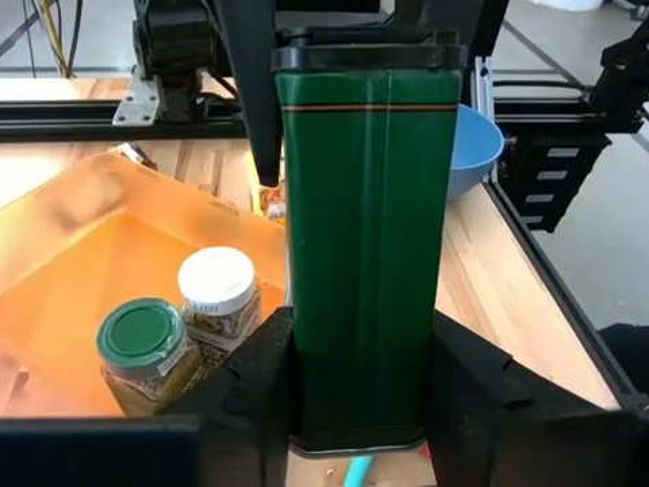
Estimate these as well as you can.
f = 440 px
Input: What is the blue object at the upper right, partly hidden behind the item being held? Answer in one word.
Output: Bowl
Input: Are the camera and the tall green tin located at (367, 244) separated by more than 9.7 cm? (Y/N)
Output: N
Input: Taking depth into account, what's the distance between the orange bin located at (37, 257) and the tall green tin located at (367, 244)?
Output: 41.3 cm
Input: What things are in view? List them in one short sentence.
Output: A tall green tin held in a black gripper, two lidded jars, an orange bin, a blue bowl, a wooden table and some black robot equipment are in view.
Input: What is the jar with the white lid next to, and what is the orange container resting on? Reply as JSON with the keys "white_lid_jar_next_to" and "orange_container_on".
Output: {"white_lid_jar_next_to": "jar with a green lid", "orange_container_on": "wooden table"}
